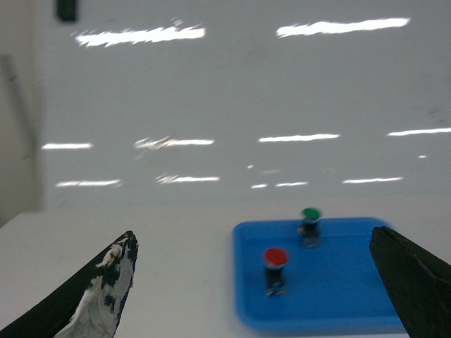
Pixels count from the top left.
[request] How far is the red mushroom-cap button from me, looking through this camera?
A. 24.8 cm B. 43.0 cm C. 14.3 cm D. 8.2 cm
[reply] B
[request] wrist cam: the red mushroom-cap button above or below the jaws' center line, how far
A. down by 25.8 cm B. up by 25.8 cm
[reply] A
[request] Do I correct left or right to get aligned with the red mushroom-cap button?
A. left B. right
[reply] B
